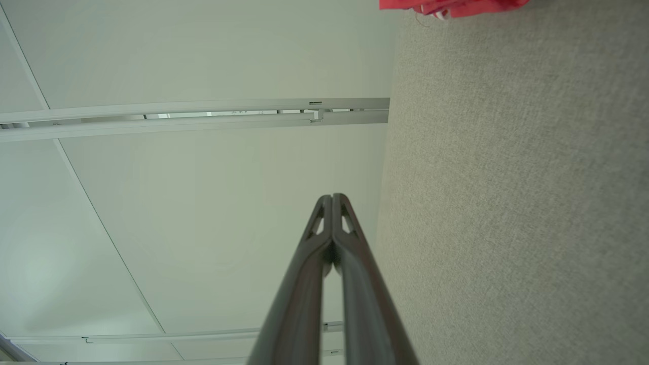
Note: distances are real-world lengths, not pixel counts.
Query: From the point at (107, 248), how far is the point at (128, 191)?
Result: around 11.2 inches
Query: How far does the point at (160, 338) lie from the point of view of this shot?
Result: around 45.4 inches
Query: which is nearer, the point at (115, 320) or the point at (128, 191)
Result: the point at (128, 191)
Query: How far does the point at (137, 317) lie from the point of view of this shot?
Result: around 42.7 inches
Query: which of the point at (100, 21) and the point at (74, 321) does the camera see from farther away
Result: the point at (74, 321)
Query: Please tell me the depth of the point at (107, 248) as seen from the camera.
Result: around 35.4 inches
